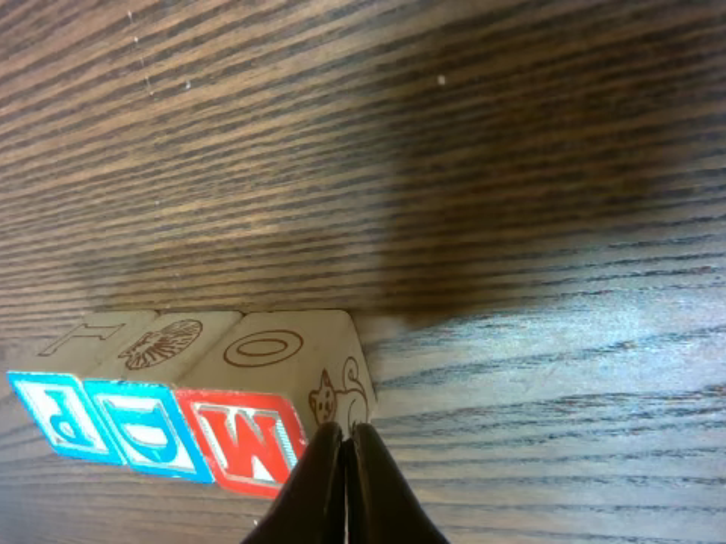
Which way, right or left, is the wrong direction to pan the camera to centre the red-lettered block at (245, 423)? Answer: Right.
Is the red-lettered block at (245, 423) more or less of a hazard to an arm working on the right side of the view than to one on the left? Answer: Less.
